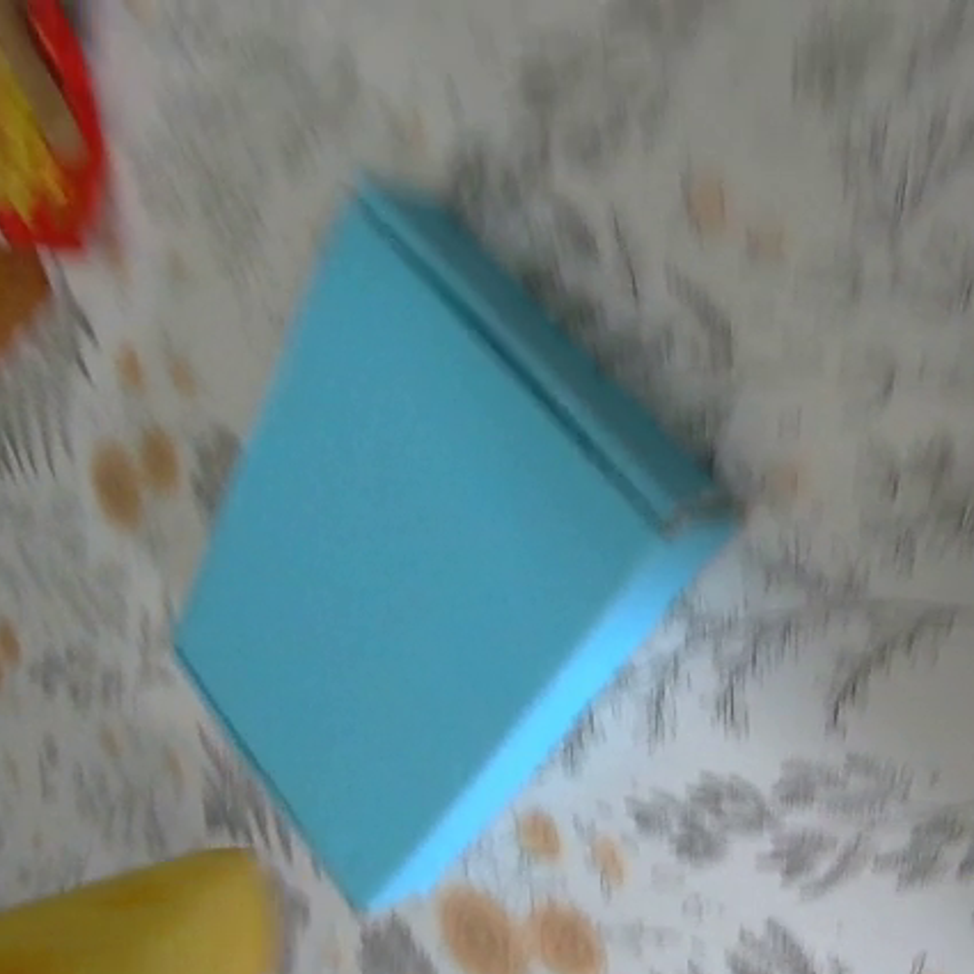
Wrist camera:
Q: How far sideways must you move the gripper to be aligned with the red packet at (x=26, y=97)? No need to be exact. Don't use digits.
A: Twenty-two centimetres to the left
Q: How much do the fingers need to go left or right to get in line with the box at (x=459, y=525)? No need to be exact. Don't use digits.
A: Four centimetres to the left
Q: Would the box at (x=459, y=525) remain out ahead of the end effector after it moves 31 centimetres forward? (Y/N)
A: N
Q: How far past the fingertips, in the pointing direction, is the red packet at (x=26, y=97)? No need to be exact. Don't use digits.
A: Thirty centimetres
